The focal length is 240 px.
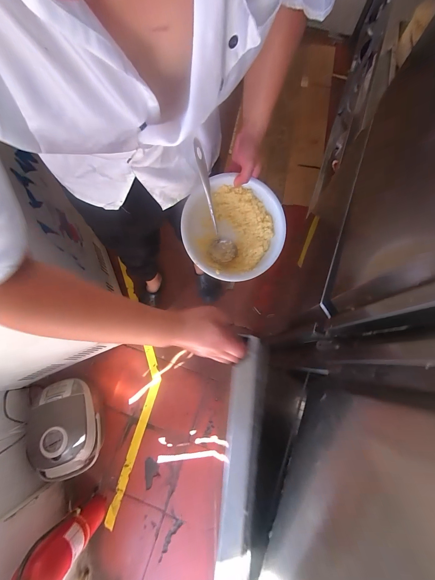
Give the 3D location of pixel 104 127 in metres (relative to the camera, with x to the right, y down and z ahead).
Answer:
(-0.127, -0.183, 0.275)

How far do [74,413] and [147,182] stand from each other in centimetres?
102.3

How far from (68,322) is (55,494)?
119.9 cm

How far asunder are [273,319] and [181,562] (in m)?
1.14

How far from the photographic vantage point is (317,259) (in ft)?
3.59

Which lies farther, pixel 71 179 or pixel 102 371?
pixel 102 371

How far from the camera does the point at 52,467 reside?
3.249 ft

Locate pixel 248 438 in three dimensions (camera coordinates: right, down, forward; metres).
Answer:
(0.051, 0.246, 0.403)

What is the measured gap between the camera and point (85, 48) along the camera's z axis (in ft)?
0.60

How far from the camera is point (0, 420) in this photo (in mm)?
998

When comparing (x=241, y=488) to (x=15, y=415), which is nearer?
(x=241, y=488)

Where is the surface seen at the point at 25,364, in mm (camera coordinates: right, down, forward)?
(-768, 298, 974)

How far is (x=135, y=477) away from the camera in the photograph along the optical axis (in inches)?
44.85

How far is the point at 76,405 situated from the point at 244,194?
110.2 centimetres

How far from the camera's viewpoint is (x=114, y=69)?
0.21 metres

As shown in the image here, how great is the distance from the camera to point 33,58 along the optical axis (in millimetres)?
179

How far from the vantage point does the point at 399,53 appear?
65.1 centimetres

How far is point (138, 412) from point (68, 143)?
4.108 feet

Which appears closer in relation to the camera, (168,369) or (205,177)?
(205,177)

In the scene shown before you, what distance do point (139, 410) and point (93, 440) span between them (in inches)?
9.23

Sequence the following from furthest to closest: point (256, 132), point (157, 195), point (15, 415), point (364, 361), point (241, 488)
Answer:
point (15, 415) → point (157, 195) → point (256, 132) → point (241, 488) → point (364, 361)

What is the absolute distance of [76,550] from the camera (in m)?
0.86

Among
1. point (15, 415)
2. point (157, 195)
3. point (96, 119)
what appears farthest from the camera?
point (15, 415)
